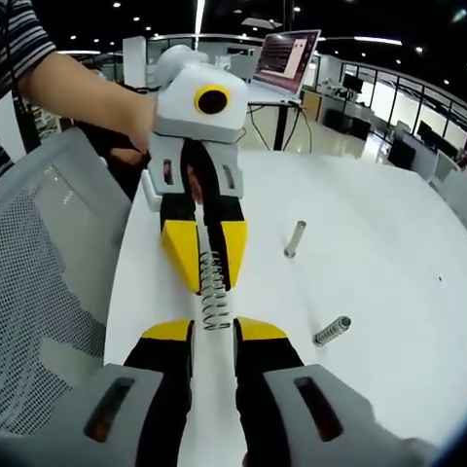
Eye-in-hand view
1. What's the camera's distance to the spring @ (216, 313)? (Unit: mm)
Roughly 121 millimetres from the viewpoint.
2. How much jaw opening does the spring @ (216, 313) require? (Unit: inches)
0.6 inches
